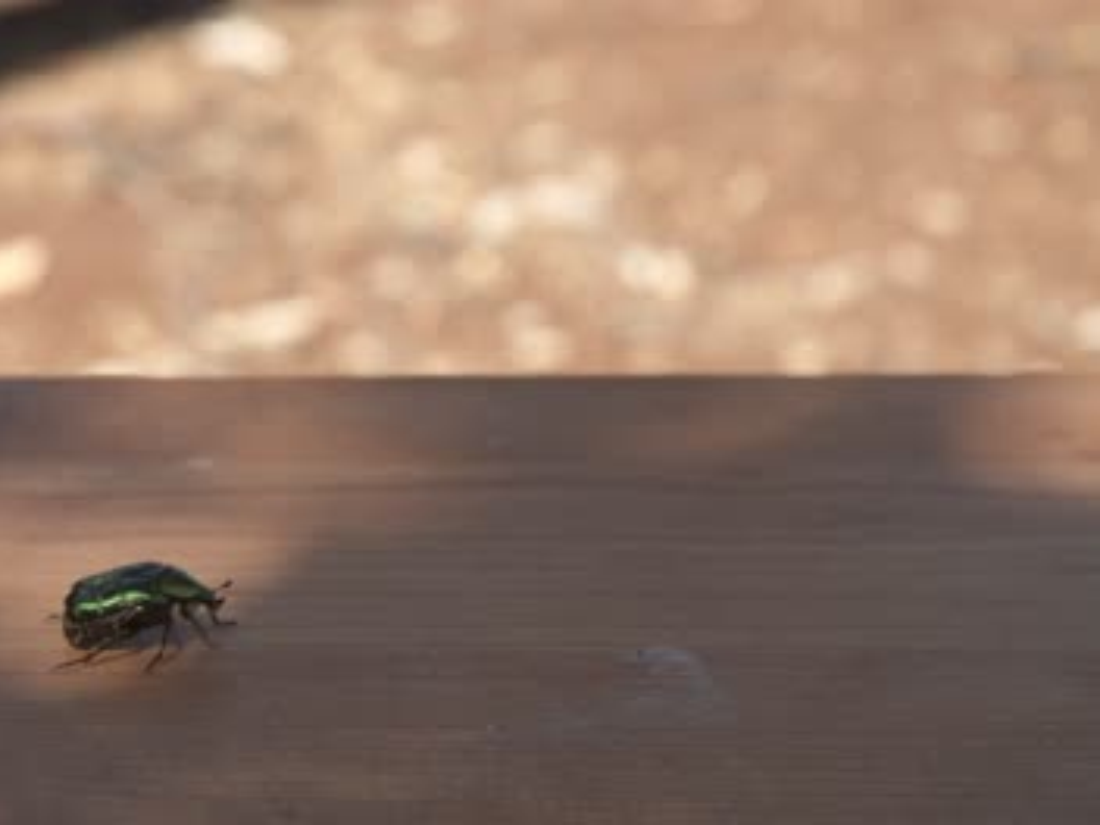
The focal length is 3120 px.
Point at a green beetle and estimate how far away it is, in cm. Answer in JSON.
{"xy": [135, 607], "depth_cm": 33.0}
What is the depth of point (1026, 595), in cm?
33.5
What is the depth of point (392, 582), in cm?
33.8
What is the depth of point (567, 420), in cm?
36.7
